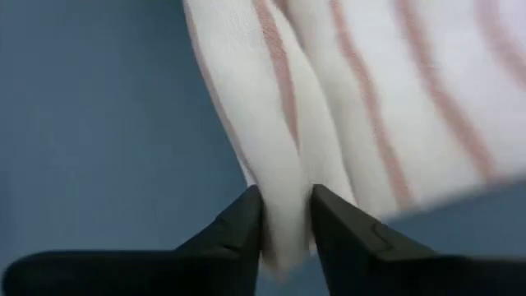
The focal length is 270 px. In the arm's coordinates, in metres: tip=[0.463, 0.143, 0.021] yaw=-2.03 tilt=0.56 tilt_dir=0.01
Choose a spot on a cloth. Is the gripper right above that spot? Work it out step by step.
Cloth: pixel (366, 90)
Where the gripper would land: (290, 194)
Error right in the image ~ 0.035 m
Error up in the image ~ 0.053 m
Image right, in the arm's axes = (cos(yaw), sin(yaw)) = (cos(-2.03), sin(-2.03)) = (-0.443, -0.896)
Image up, in the arm's axes = (-sin(yaw), cos(yaw)) = (0.896, -0.443)
Move = error right * image right + error up * image up = 0.035 * (-0.443, -0.896) + 0.053 * (0.896, -0.443) = (0.032, -0.055) m
Goal = tip + move = (0.463, 0.143) + (0.032, -0.055) = (0.495, 0.088) m
Length of the move = sqrt(0.032**2 + (-0.055)**2) = 0.064 m
Lined up (within 0.02 m)? 0.064 >= 0.02, so no
